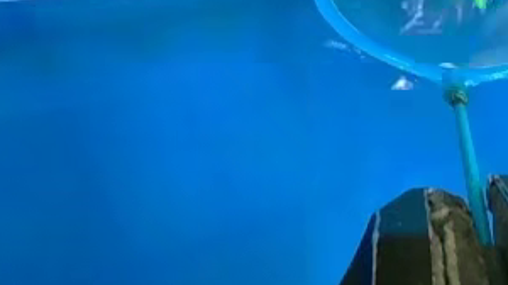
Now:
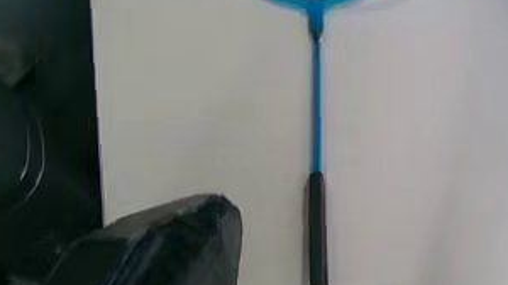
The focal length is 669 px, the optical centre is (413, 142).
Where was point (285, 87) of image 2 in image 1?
out of view
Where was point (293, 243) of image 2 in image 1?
out of view
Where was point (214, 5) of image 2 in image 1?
out of view
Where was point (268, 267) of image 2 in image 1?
out of view
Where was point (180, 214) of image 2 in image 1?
on the gripper
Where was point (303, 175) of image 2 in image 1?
out of view
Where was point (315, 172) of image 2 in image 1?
out of view
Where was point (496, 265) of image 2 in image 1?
out of view
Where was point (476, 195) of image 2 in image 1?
out of view
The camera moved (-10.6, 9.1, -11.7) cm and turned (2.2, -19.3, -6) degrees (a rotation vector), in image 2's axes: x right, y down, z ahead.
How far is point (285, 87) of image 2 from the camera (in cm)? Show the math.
In image 1: out of view, so can't triangulate
Depth ≈ 22.4 cm
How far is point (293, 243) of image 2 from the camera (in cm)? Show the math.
In image 1: out of view, so can't triangulate
Depth ≈ 19.2 cm
